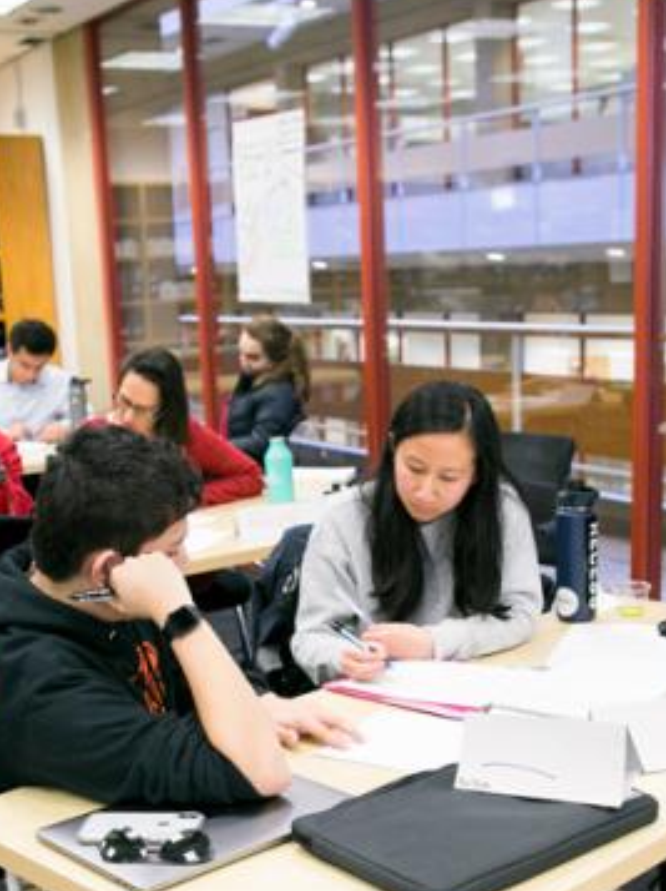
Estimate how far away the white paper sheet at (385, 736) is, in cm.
177.9
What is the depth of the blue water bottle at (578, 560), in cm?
242.6
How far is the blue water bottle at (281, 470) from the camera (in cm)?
385.9
